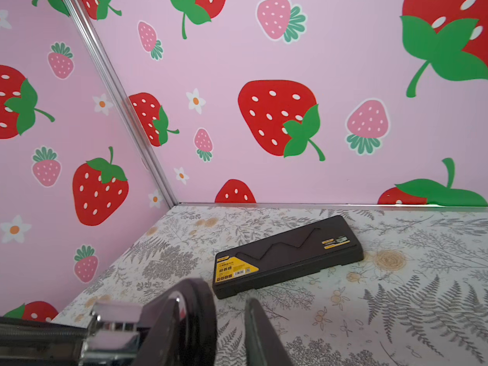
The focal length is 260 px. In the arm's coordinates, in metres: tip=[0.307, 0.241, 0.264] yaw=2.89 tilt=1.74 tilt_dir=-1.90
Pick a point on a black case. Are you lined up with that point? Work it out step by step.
Black case: pixel (319, 245)
Spot straight below the gripper: (210, 317)
Error right in the picture ≈ 0.104 m
Error up in the picture ≈ 0.296 m
Picture right, in the arm's axes = (cos(yaw), sin(yaw)) = (cos(2.89), sin(2.89)) = (-0.969, 0.249)
Picture up, in the arm's axes = (-sin(yaw), cos(yaw)) = (-0.249, -0.969)
Move = error right * picture right + error up * picture up = 0.104 * (-0.969, 0.249) + 0.296 * (-0.249, -0.969) = (-0.174, -0.261) m
New position = tip + move = (0.307, 0.241) + (-0.174, -0.261) = (0.133, -0.020) m
Distance to move = sqrt((-0.174)^2 + (-0.261)^2) = 0.314 m
Lined up (within 0.02 m)? 0.314 >= 0.02, so no
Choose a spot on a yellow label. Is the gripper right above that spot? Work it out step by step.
Yellow label: pixel (233, 268)
Spot straight below the gripper: (210, 317)
Error right in the picture ≈ -0.043 m, after correcting for the viewing angle (in raw pixels, the point is right of the landing spot)
Error up in the picture ≈ 0.321 m
Picture right, in the arm's axes = (cos(yaw), sin(yaw)) = (cos(2.89), sin(2.89)) = (-0.969, 0.249)
Picture up, in the arm's axes = (-sin(yaw), cos(yaw)) = (-0.249, -0.969)
Move = error right * picture right + error up * picture up = -0.043 * (-0.969, 0.249) + 0.321 * (-0.249, -0.969) = (-0.038, -0.322) m
New position = tip + move = (0.307, 0.241) + (-0.038, -0.322) = (0.269, -0.081) m
Distance to move = sqrt((-0.038)^2 + (-0.322)^2) = 0.324 m
Lined up (within 0.02 m)? 0.324 >= 0.02, so no
